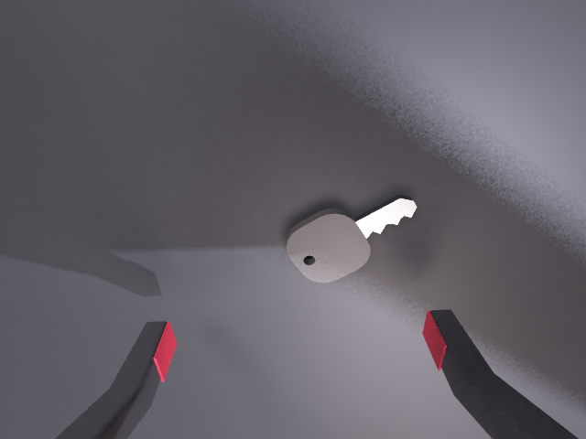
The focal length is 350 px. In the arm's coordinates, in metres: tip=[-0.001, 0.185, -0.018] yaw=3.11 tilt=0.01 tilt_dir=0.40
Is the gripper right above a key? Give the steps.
Key: pixel (341, 239)
Where the gripper would land: (298, 294)
Offset right in the image ≈ 0.015 m
Offset up in the image ≈ 0.026 m
Image right, in the arm's axes = (cos(yaw), sin(yaw)) = (cos(3.11), sin(3.11)) = (-1.000, 0.032)
Image up, in the arm's axes = (-sin(yaw), cos(yaw)) = (-0.032, -1.000)
Move = offset right * image right + offset up * image up = 0.015 * (-1.000, 0.032) + 0.026 * (-0.032, -1.000) = (-0.016, -0.026) m
Target = tip + move = (-0.001, 0.185) + (-0.016, -0.026) = (-0.017, 0.159) m
Length of the move = sqrt((-0.016)^2 + (-0.026)^2) = 0.031 m
Lined up (within 0.02 m)? 0.031 >= 0.02, so no
